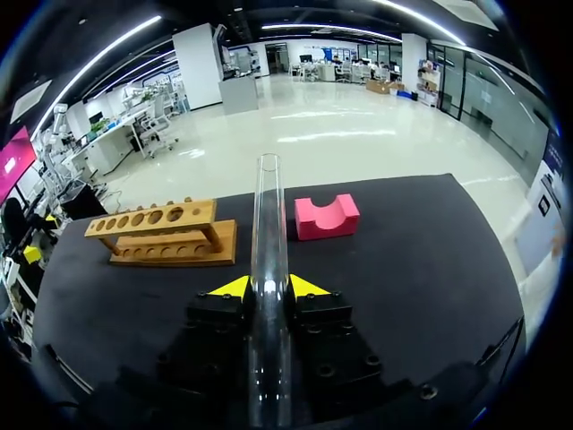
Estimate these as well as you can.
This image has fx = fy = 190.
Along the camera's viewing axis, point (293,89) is 430.9 centimeters out.
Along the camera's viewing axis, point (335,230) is 23.9 centimeters out.
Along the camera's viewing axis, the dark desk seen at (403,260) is 20.5 centimeters out.
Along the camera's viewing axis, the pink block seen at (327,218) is 24.3 centimeters out.
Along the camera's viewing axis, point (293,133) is 239.6 centimeters out.
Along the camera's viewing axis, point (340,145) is 207.6 centimeters out.
